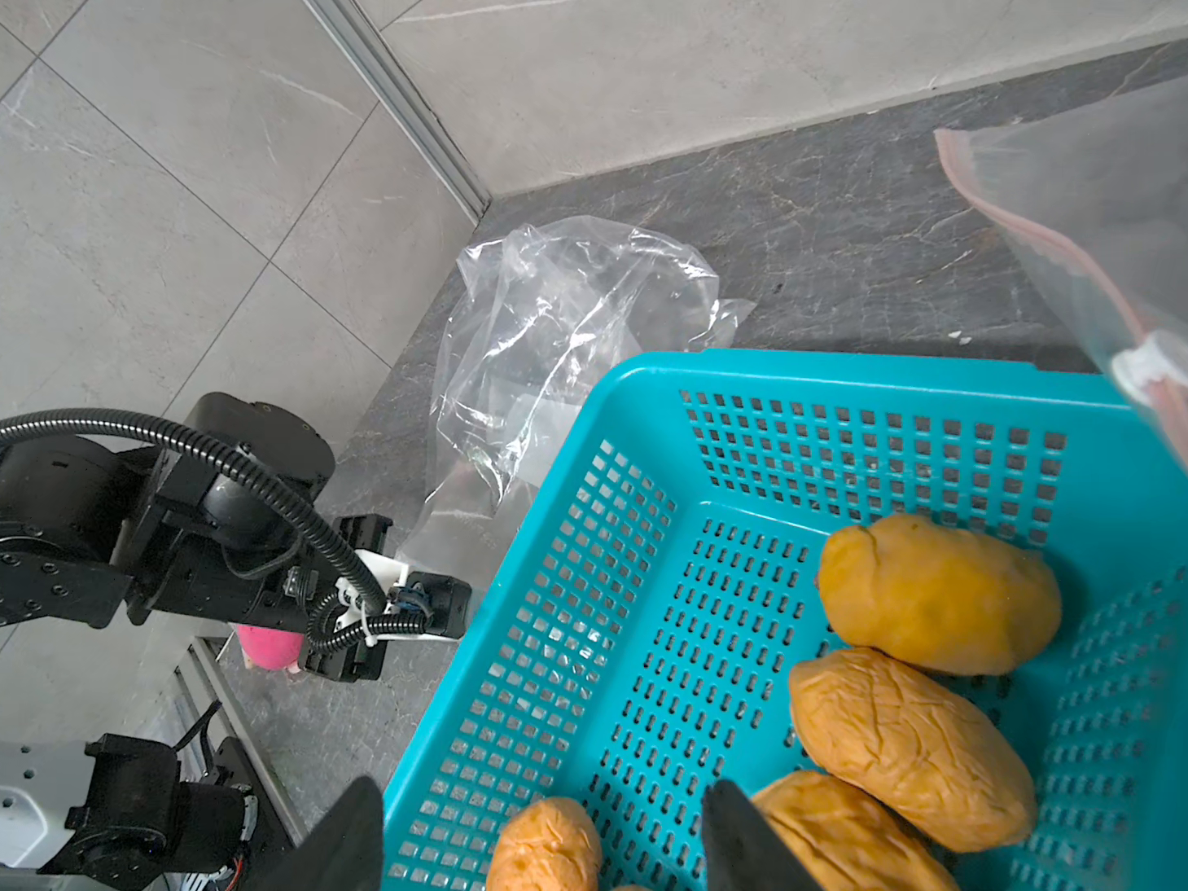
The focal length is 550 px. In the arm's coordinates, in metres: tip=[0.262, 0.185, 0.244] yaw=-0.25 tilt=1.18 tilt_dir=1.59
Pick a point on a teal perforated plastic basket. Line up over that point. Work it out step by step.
Teal perforated plastic basket: at (612, 697)
Where the gripper would land: (824, 881)
Gap right in the picture ≈ -0.100 m
Gap up in the picture ≈ 0.092 m
Picture right, in the arm's axes = (cos(yaw), sin(yaw)) = (cos(-0.25), sin(-0.25)) = (0.969, -0.247)
Picture up, in the arm's axes = (-sin(yaw), cos(yaw)) = (0.247, 0.969)
Move = gap right × picture right + gap up × picture up = -0.100 × (0.969, -0.247) + 0.092 × (0.247, 0.969) = (-0.074, 0.114) m
New position = tip + move = (0.262, 0.185) + (-0.074, 0.114) = (0.188, 0.299) m
Length of the move = √((-0.074)² + 0.114²) = 0.136 m
Lined up to begin with (within 0.02 m)? 0.136 ≥ 0.02, so no
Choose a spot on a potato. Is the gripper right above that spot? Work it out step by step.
Potato: at (938, 595)
Where the gripper would land: (824, 881)
Gap right in the picture ≈ 0.080 m
Gap up in the picture ≈ 0.084 m
Picture right, in the arm's axes = (cos(yaw), sin(yaw)) = (cos(-0.25), sin(-0.25)) = (0.969, -0.247)
Picture up, in the arm's axes = (-sin(yaw), cos(yaw)) = (0.247, 0.969)
Move = gap right × picture right + gap up × picture up = 0.080 × (0.969, -0.247) + 0.084 × (0.247, 0.969) = (0.098, 0.062) m
New position = tip + move = (0.262, 0.185) + (0.098, 0.062) = (0.360, 0.247) m
Length of the move = √(0.098² + 0.062²) = 0.116 m
Lined up (within 0.02 m)? 0.116 ≥ 0.02, so no
